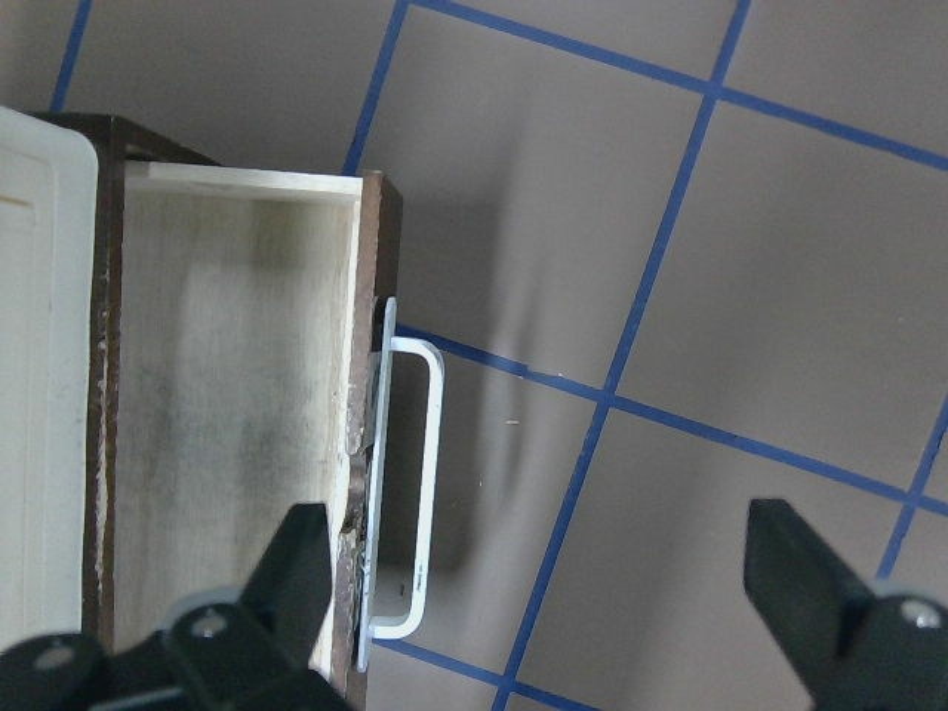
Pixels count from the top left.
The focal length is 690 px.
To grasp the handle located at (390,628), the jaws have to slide left.
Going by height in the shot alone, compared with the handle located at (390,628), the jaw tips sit higher.
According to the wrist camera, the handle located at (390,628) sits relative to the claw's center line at 8.5 in down.
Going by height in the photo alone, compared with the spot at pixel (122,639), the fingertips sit higher.
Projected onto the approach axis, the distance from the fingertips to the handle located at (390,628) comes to 11.1 in.
